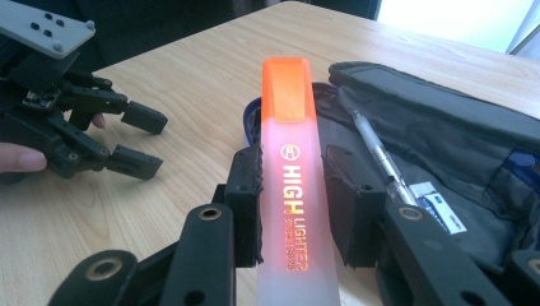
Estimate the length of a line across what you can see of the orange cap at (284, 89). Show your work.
True size ≈ 2.1 cm
Endpoints: (262, 89), (311, 89)
Size in the image = 311 − 262 = 49 px
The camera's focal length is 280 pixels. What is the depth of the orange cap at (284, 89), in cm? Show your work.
Depth = focal length × true size / size in the image = 280 × 2.1 / 49 = 12.0 cm
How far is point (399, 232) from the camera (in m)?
0.06
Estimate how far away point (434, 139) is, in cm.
23.1
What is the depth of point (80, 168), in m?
0.21
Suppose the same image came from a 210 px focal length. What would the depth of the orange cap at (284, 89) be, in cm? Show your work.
Depth = focal length × true size / size in the image = 210 × 2.1 / 49 = 9.0 cm
